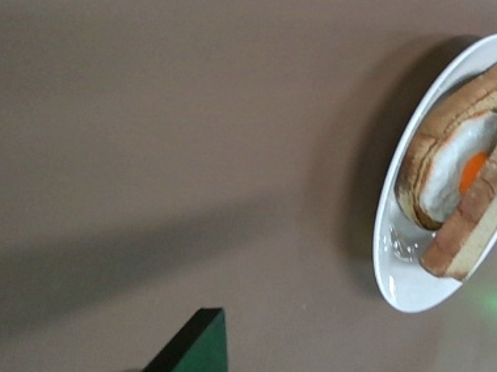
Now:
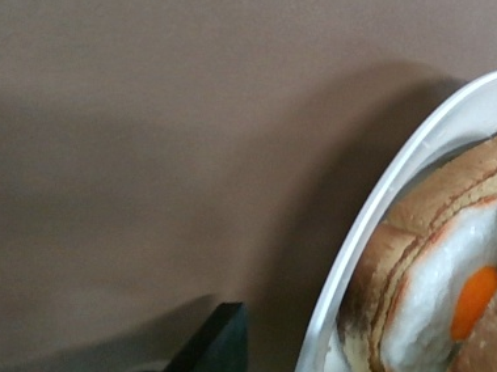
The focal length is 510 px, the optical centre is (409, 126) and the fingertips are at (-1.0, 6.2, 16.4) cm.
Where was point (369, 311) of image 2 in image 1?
[411, 179]
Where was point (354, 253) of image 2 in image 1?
[402, 151]
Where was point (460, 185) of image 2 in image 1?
[461, 107]
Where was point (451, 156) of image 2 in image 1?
[458, 86]
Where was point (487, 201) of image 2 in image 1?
[479, 114]
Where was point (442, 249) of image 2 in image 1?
[451, 145]
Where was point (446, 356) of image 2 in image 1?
[457, 204]
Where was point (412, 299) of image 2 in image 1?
[435, 172]
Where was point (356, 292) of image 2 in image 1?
[404, 170]
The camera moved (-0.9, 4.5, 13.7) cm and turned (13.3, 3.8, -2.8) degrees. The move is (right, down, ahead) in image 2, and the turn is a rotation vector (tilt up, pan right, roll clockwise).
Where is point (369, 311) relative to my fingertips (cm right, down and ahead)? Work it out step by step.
Match in image 1: (411, 179)
Lens distortion: small
Without the rotation = (411, 179) rotated by (-13.3, -3.8, 2.8) degrees = (370, 303)
Disparity in y = 303 - 311 = -8 px, too small to triangulate
Depth by eye: about 15.6 cm
Right of the camera = (x - centre x) * depth / focal length = (369 - 409) * 15.6 / 510 = -1.2 cm
Down from the camera = (y - centre y) * depth / focal length = (311 - 126) * 15.6 / 510 = 5.7 cm
From the fingertips = (right, down, depth) - fingertips = (-1.2, 5.7, 15.6) - (-1.0, 6.2, 16.4) = (-0.2, -0.5, -0.8) cm
Would closing now pinch that exact spot? yes
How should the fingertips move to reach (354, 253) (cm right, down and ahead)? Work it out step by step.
Match in image 1: (402, 151)
Lens distortion: small, but the shift is too small to rely on once the turn is undone
Depth by eye: about 14.6 cm
Right of the camera = (x - centre x) * depth / focal length = (354 - 409) * 14.6 / 510 = -1.6 cm
Down from the camera = (y - centre y) * depth / focal length = (253 - 126) * 14.6 / 510 = 3.6 cm
From the fingertips = (right, down, depth) - fingertips = (-1.6, 3.6, 14.6) - (-1.0, 6.2, 16.4) = (-0.6, -2.6, -1.8) cm
Would closing now pinch that exact spot? no
